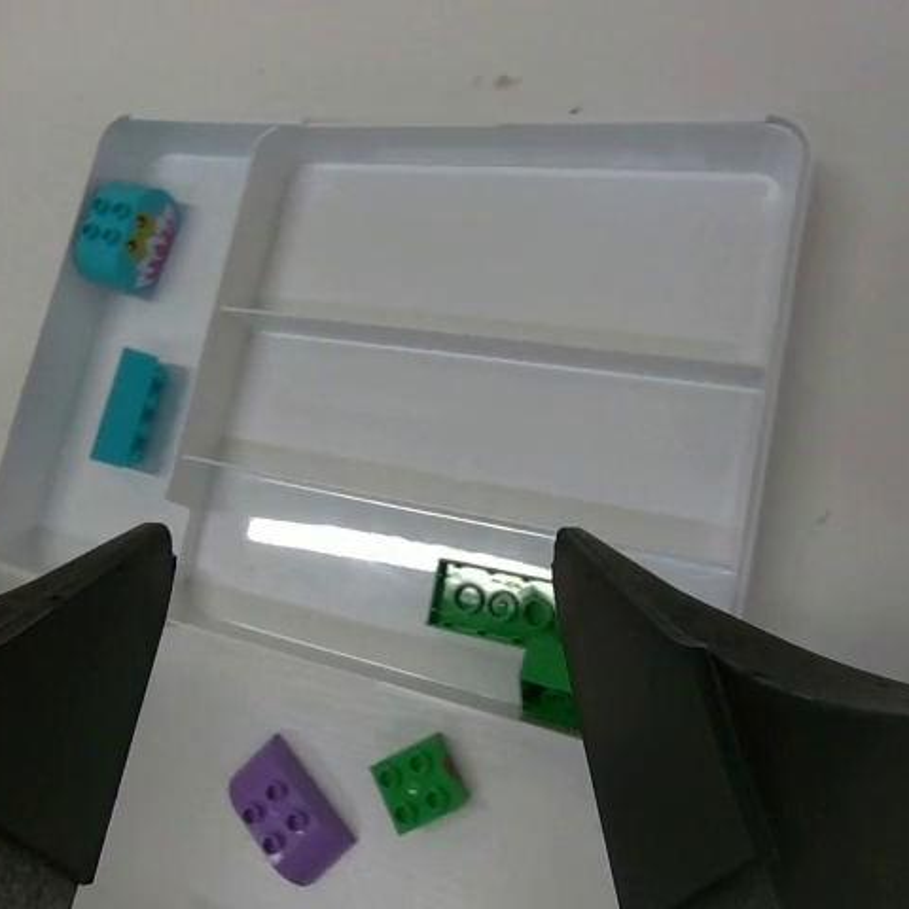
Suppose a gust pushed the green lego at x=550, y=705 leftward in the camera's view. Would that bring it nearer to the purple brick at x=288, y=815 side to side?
yes
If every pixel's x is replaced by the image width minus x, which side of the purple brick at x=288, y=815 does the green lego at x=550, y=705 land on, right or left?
left
